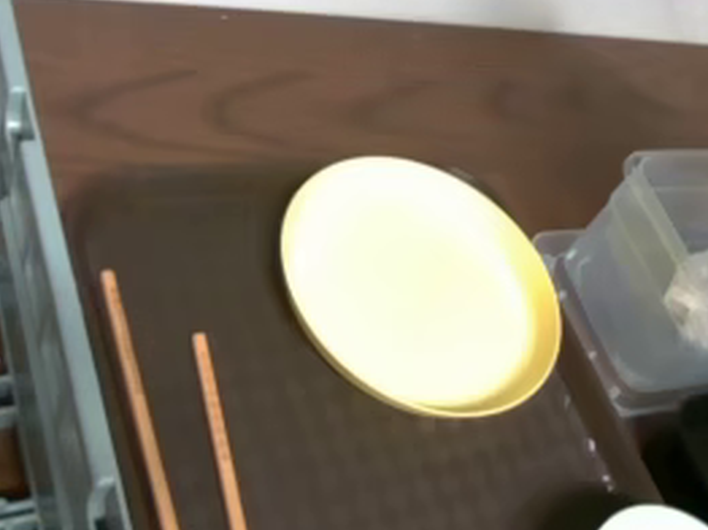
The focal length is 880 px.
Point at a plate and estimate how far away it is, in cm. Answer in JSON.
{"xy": [420, 287], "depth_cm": 54.5}
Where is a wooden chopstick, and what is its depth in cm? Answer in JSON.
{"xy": [106, 277], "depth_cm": 46.3}
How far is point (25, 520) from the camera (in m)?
0.369
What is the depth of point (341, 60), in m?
0.651
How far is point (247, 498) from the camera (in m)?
0.427
